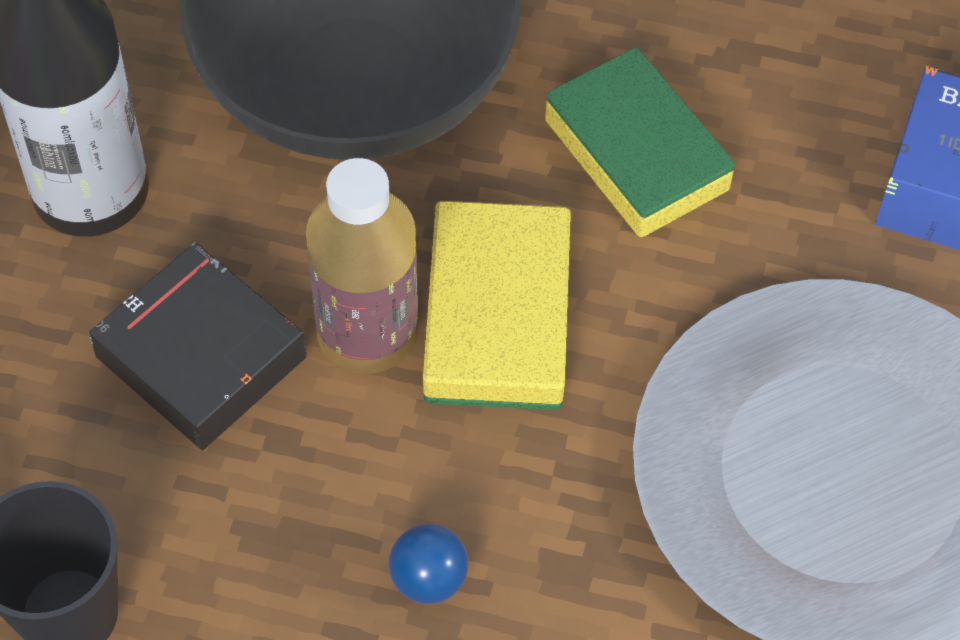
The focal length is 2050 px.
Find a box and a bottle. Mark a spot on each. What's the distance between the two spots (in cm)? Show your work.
Box: pixel (198, 345), depth ≈ 107.1 cm
Bottle: pixel (363, 270), depth ≈ 100.9 cm
Offset across the image ≈ 9.7 cm
Depth offset = 107.1 - 100.9 = 6.2 cm
Distance = √(offset across the image² + depth offset²) = √(9.7² + 6.2²) = 11.5 cm
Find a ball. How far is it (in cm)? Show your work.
Position in the image: (428, 563)
Opposite edges: (428, 524), (428, 603)
Size in pixels = 603 - 524 = 79 px
Real size ≈ 3.9 cm
Depth = focal length · real size / size in pixels = 2050 · 3.9 / 79 = 101.2 cm
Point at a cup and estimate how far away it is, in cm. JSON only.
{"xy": [57, 563], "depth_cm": 102.5}
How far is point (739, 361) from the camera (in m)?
1.092
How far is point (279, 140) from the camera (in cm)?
110.7
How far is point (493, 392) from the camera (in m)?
1.072
